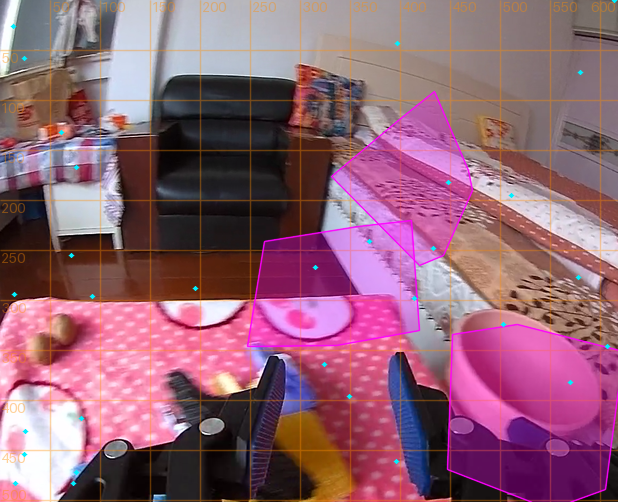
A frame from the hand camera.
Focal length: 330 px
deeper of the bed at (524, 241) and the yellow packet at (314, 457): bed
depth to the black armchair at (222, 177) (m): 1.34
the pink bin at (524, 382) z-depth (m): 0.41
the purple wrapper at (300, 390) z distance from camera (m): 0.27
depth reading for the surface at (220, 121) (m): 1.63
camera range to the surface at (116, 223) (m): 1.25
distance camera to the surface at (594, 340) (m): 0.39
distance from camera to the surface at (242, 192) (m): 1.34
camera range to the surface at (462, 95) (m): 1.94
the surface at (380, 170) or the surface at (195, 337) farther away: surface at (380, 170)
